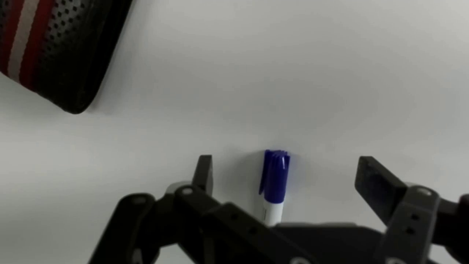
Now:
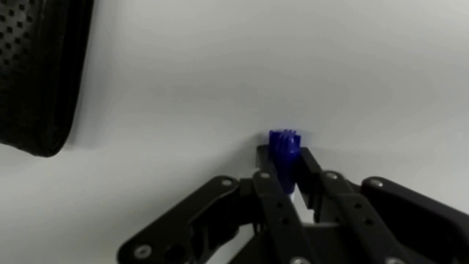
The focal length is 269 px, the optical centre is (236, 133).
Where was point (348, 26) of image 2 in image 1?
[330, 51]
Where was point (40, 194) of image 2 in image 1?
[61, 145]
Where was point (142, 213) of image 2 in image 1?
[138, 176]
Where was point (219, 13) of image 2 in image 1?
[227, 24]
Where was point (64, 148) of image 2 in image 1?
[87, 110]
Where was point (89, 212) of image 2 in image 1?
[96, 168]
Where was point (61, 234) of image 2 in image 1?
[70, 181]
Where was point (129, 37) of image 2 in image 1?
[154, 31]
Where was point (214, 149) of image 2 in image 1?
[206, 134]
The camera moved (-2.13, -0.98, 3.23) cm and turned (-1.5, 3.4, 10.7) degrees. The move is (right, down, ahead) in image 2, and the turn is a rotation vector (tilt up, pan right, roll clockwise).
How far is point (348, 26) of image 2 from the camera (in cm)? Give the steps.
In image 1: (330, 51)
Lens distortion: small
With the camera's turn undone = (330, 51) rotated by (1.5, -3.4, -10.7) degrees = (296, 30)
Parallax in x = 296 - 348 = -52 px
Pixels from centre = 296 - 236 = 60 px
Depth = (focal length × move right - pixels from centre × move ahead) / parallax = (269 × (-2.13) - 60 × 3.23) / (-52) = (-572.97 - 193.8) / (-52) = -766.77 / (-52) = 14.7 cm
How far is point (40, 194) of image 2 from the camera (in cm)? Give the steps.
In image 1: (61, 145)
Lens distortion: small
With the camera's turn undone = (61, 145) rotated by (1.5, -3.4, -10.7) degrees = (43, 173)
Parallax in y = 173 - 194 = -21 px
Pixels from centre = 173 - 133 = 40 px
Depth = (focal length × move down - pixels from centre × move ahead) / parallax = (269 × (-0.98) - 40 × 3.23) / (-21) = (-263.62 - 129.2) / (-21) = -392.82 / (-21) = 18.7 cm
